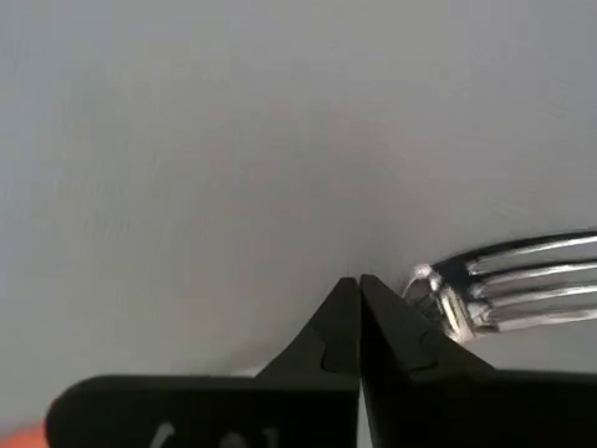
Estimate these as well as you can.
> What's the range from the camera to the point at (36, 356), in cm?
13.5
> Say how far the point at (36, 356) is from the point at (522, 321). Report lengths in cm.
16.2
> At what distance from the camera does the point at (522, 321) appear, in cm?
12.9
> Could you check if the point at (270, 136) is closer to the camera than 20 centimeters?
Yes
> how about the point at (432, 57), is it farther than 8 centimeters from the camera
Yes
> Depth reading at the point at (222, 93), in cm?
12.1
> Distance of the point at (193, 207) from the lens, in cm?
12.6
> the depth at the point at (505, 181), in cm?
12.2
